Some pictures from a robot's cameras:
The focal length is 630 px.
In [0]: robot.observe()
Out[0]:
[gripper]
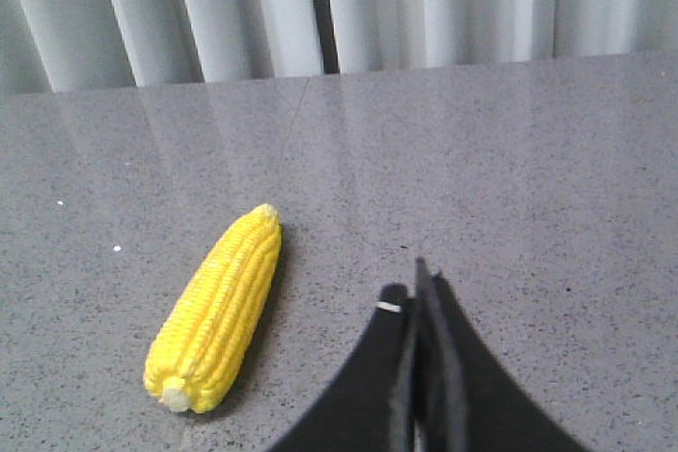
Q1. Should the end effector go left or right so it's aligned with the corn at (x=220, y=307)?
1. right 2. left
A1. 2.

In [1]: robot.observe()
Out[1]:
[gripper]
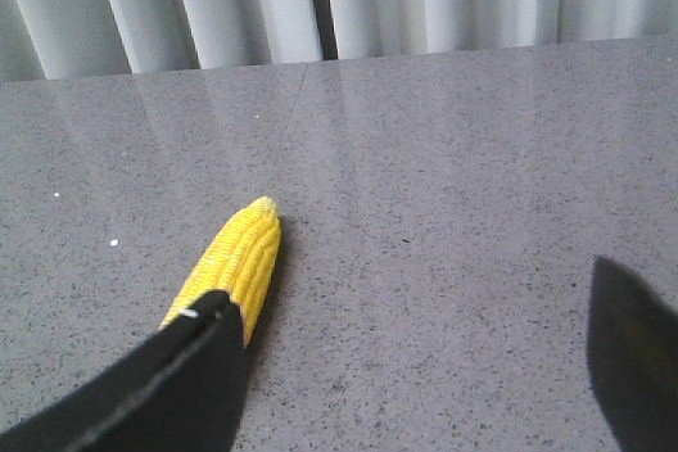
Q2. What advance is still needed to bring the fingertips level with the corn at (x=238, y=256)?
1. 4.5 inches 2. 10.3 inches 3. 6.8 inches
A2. 2.

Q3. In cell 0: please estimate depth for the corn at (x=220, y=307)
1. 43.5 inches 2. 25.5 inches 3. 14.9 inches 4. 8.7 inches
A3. 3.

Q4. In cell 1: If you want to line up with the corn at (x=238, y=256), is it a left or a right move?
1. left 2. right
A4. 1.

